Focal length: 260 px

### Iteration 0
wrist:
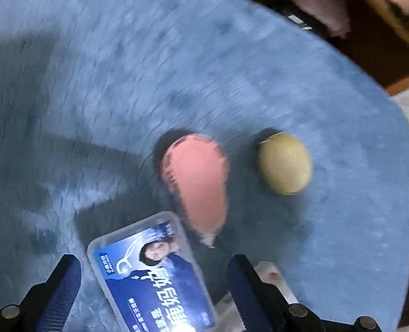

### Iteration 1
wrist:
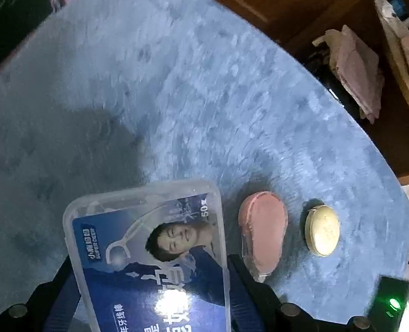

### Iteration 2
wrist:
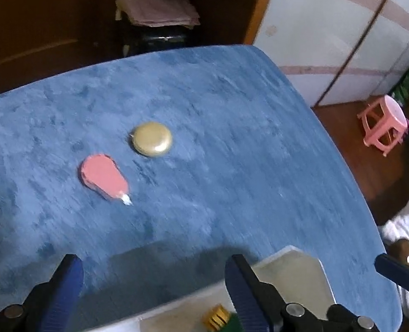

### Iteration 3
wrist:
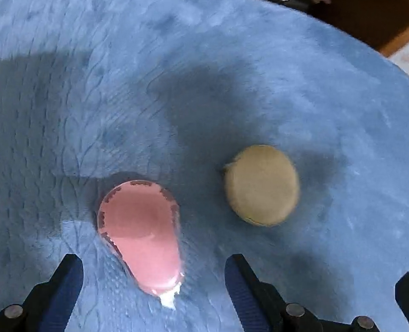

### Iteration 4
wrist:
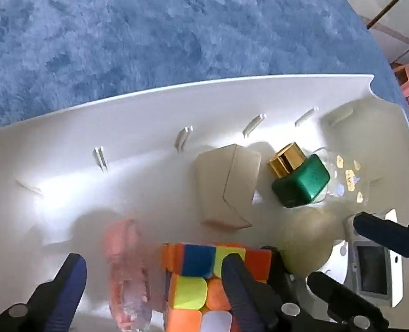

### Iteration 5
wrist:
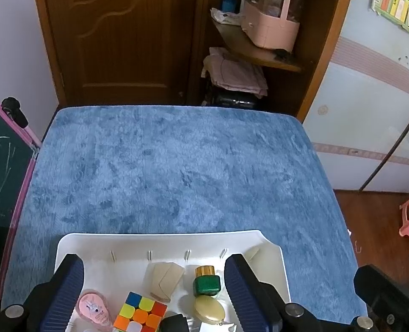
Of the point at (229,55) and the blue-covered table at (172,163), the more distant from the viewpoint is the point at (229,55).
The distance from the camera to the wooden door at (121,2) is 111.8 cm.
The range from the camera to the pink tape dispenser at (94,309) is 30.8 cm.
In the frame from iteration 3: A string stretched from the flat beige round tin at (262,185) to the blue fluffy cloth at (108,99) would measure 11.7 cm.
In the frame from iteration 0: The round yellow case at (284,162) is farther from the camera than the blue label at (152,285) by 7.3 cm.
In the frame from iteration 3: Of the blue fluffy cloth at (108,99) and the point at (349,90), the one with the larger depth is the point at (349,90).
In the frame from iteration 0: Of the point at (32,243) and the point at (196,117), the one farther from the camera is the point at (196,117).
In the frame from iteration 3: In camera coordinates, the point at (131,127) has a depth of 16.6 cm.
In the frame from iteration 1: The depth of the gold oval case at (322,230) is 24.7 cm.
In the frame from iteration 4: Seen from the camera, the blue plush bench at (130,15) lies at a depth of 22.7 cm.
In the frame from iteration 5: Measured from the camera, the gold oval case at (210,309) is 33.2 cm away.
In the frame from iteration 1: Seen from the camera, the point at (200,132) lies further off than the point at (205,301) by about 12.7 cm.
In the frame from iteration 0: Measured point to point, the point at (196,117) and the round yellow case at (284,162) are 8.2 cm apart.
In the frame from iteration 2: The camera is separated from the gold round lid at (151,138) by 34.4 cm.
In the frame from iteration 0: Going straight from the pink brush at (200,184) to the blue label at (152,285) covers 7.6 cm.
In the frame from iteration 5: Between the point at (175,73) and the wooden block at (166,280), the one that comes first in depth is the wooden block at (166,280).
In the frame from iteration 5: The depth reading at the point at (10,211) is 51.0 cm.
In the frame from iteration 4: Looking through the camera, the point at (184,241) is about 18.5 cm away.
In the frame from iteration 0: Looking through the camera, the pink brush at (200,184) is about 18.2 cm away.
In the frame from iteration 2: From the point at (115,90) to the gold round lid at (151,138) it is 12.1 cm.
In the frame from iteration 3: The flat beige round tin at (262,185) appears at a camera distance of 16.5 cm.
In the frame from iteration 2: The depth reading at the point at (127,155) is 34.0 cm.
